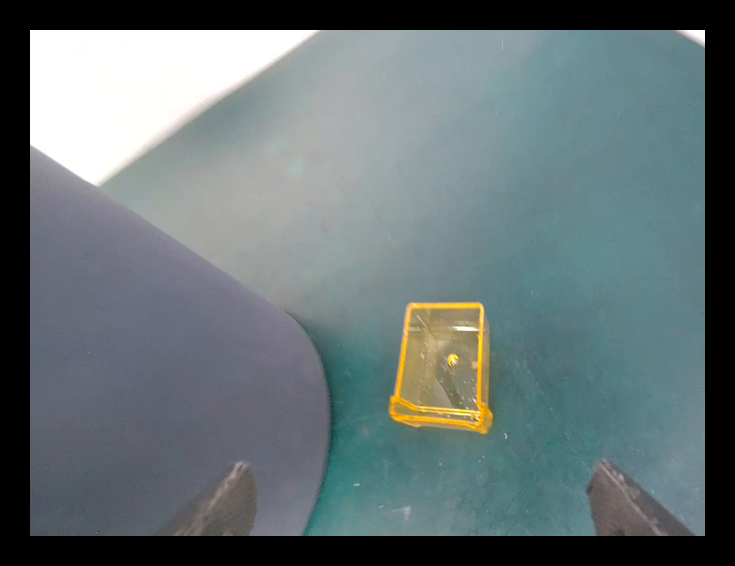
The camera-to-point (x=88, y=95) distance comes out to forty-two centimetres.
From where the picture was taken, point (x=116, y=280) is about thirteen centimetres away.
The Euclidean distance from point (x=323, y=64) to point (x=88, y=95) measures twenty-five centimetres.
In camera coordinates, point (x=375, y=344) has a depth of twenty-four centimetres.
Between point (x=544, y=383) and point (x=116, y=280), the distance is twenty centimetres.
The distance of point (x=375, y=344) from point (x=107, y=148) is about forty-two centimetres.
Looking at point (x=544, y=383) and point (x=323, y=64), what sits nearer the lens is point (x=544, y=383).
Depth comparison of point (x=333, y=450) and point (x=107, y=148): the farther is point (x=107, y=148).
